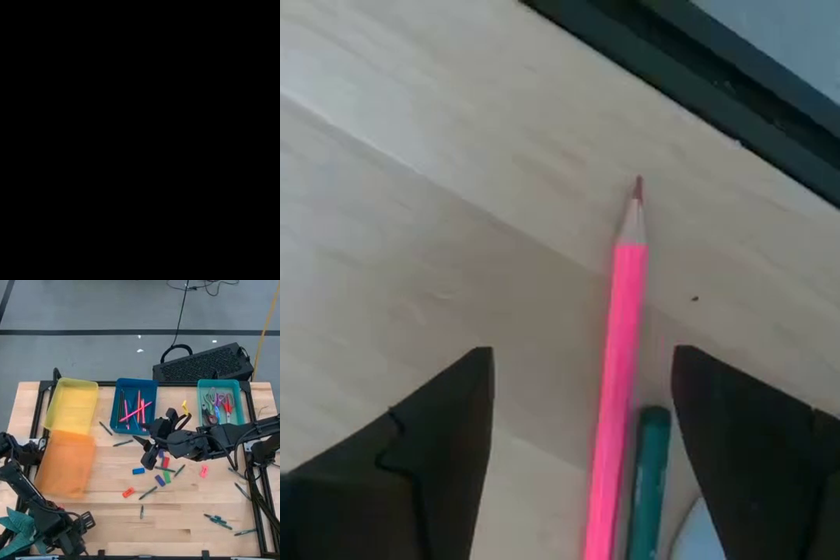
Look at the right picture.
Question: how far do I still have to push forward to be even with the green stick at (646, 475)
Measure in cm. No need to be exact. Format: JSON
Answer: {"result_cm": 1}

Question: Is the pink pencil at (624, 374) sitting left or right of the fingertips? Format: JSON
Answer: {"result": "right"}

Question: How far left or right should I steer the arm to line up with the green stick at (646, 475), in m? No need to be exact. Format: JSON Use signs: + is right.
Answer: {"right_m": 0.02}

